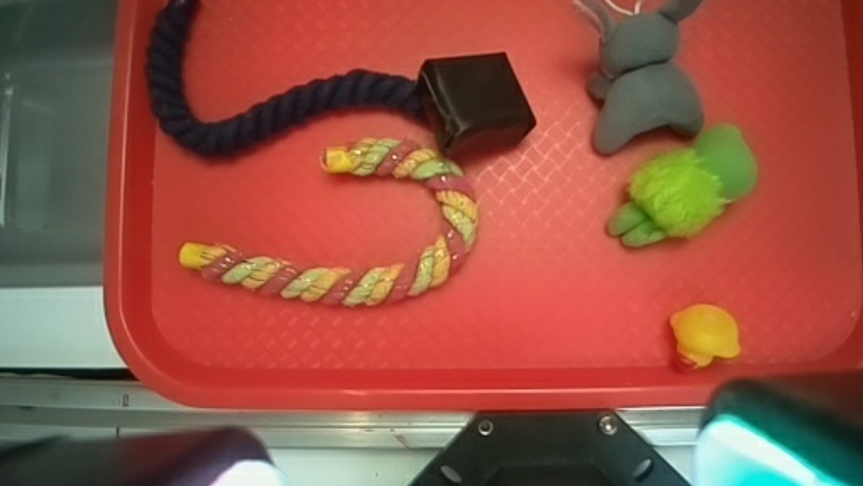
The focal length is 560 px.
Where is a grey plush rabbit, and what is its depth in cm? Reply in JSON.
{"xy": [645, 82], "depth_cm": 27.0}
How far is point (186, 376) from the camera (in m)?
0.27
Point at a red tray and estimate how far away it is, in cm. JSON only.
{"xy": [494, 353], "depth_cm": 28.4}
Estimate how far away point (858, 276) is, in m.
0.30
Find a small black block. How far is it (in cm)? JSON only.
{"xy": [476, 102], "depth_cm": 25.3}
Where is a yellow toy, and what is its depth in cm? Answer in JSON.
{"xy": [704, 334], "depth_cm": 27.3}
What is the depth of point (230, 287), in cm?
27.8
